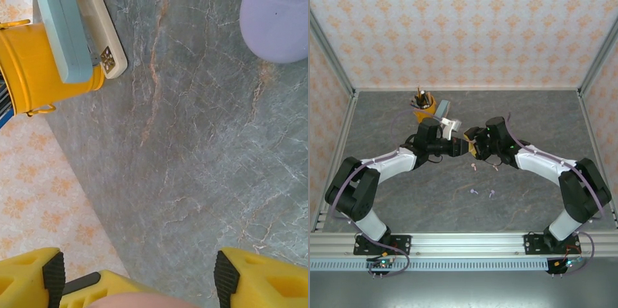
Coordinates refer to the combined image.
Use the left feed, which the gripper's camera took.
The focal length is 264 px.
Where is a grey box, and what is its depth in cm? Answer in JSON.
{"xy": [71, 36], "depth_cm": 25.2}
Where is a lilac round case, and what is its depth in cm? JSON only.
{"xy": [294, 27], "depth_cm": 12.2}
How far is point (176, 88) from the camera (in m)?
0.234
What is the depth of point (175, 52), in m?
0.218
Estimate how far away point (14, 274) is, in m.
0.070
